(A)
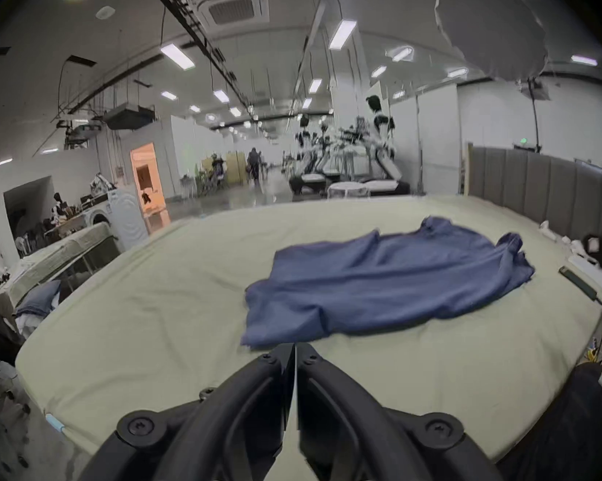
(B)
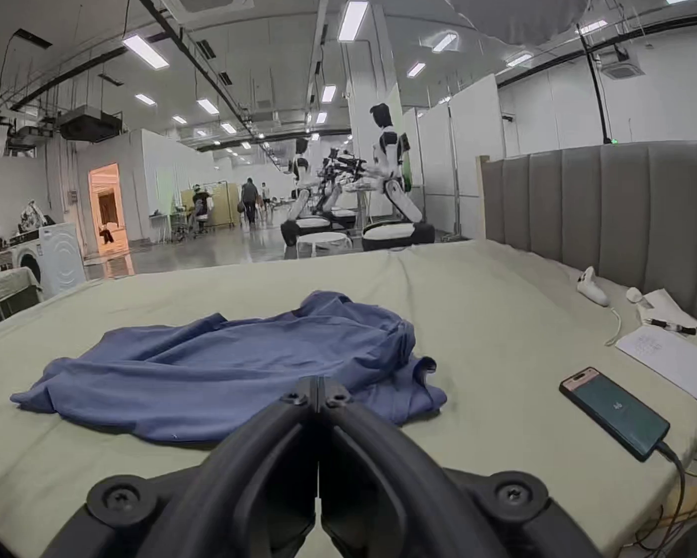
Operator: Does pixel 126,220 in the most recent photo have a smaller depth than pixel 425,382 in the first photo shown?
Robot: Nope.
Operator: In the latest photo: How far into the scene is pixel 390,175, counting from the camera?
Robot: Approx. 96.8 inches.
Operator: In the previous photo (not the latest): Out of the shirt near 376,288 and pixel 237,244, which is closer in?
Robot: The shirt near 376,288.
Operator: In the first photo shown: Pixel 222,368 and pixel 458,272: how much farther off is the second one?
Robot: Approx. 4.4 inches.
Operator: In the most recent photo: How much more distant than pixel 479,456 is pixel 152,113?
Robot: Approx. 240.2 inches.
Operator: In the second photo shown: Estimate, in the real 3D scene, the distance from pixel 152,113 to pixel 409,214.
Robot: Approx. 344.0 inches.
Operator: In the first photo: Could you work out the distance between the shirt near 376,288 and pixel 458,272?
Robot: Approx. 7.2 inches.
